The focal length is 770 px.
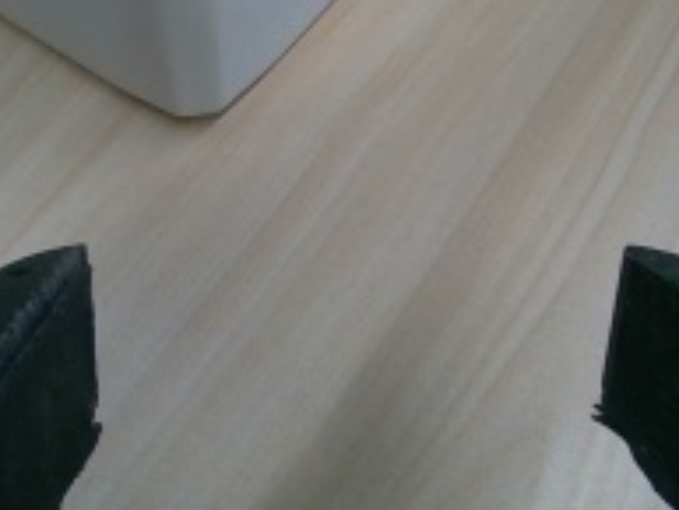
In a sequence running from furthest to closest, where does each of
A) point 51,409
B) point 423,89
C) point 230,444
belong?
point 423,89 → point 230,444 → point 51,409

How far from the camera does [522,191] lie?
0.192 meters

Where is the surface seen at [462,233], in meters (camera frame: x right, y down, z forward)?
(0.029, -0.005, 0.186)

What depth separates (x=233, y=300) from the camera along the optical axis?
17.4 cm

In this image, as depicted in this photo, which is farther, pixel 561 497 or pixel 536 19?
pixel 536 19

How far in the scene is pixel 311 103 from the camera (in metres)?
0.198

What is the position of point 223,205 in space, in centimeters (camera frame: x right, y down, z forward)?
(-2.8, -1.2, 18.4)

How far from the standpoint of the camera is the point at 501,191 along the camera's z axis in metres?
0.192

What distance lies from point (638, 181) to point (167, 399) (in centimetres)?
12.7

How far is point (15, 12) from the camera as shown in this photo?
0.185 meters

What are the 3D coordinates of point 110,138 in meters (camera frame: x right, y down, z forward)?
(-0.058, -0.029, 0.189)

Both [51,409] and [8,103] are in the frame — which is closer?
[51,409]

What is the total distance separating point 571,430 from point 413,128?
8.2 cm

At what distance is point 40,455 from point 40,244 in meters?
0.105

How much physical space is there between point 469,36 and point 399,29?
0.064 feet

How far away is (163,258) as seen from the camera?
17.7cm

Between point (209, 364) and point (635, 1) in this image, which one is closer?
point (209, 364)

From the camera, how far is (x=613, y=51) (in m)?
0.213

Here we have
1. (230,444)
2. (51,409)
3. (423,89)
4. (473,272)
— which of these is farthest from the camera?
(423,89)

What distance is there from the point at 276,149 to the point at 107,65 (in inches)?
1.81

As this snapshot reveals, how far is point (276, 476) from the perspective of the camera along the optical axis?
159 mm

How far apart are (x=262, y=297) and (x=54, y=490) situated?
0.092 m

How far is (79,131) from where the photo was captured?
0.189 m
